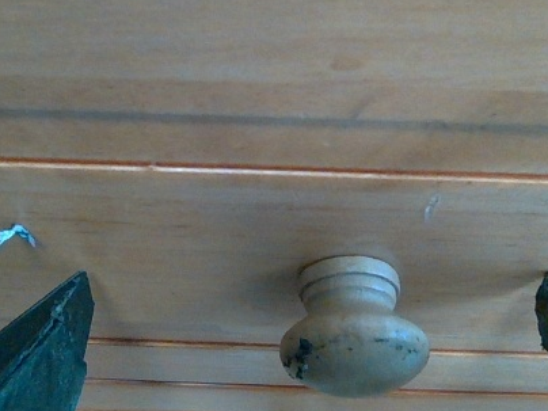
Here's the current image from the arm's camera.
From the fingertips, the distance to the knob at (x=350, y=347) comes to 2cm.
